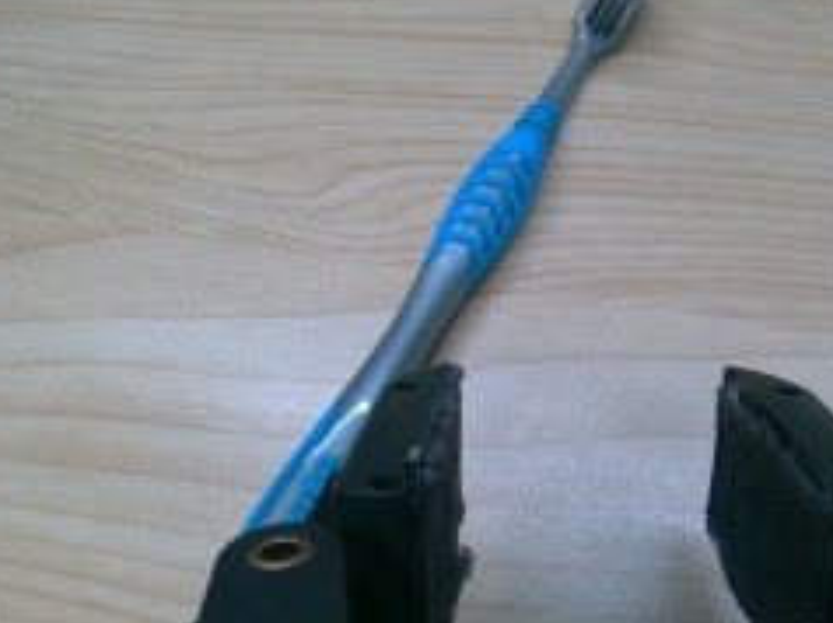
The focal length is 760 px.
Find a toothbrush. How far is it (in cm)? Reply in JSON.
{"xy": [495, 194], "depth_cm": 14.7}
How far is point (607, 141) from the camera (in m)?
0.166
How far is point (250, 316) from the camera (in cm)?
14.7
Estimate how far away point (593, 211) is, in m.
0.156
